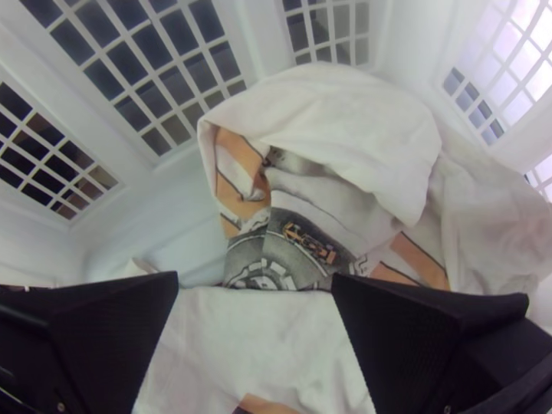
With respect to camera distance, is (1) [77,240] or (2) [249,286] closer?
(2) [249,286]

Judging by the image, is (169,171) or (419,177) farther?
(169,171)

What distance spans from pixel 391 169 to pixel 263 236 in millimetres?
109

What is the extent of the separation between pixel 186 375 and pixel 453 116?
0.33m

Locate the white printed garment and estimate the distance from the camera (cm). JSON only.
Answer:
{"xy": [322, 114], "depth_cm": 19.2}

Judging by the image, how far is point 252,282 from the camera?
0.19 m

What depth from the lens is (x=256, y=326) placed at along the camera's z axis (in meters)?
0.18

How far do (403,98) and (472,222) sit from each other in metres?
0.12

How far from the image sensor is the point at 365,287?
85 millimetres

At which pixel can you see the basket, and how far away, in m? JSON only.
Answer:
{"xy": [157, 200], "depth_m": 0.237}

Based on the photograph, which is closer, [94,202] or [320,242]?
[320,242]

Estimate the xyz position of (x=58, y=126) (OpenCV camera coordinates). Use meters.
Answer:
(-0.163, -0.063, 0.143)

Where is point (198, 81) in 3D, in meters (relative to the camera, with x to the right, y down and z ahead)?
(-0.059, -0.099, 0.185)

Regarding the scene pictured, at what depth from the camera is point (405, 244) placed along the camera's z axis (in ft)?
0.60

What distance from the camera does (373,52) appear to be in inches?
8.54

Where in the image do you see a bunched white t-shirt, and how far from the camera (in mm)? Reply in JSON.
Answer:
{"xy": [357, 119], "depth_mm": 189}

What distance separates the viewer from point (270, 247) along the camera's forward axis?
19.1 centimetres

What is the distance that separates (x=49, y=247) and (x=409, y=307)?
0.31 metres

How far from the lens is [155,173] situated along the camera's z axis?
232 mm

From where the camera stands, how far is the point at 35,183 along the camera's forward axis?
163 mm
